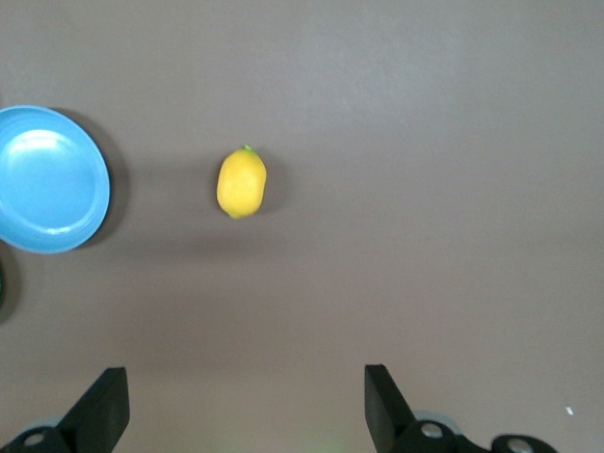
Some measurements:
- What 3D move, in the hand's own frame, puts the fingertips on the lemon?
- Left 25 mm, then up 73 mm, then forward 341 mm.
